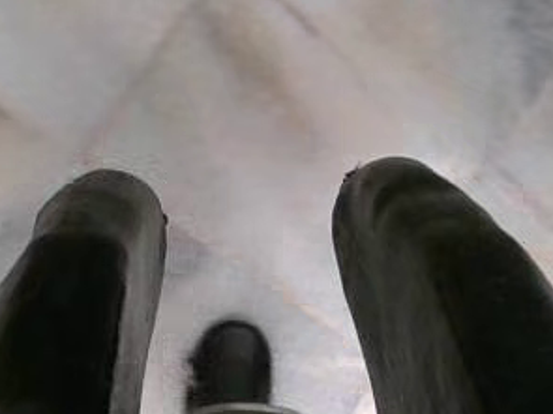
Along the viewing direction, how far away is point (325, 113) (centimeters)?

About 65.5 cm from the camera.

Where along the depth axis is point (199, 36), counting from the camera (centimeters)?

65.3 cm, roughly.

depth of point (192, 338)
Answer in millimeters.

That's 645 mm.

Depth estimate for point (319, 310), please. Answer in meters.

0.648 m or so.

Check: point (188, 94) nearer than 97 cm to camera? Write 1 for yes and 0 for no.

1

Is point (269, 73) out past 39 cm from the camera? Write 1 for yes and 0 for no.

1

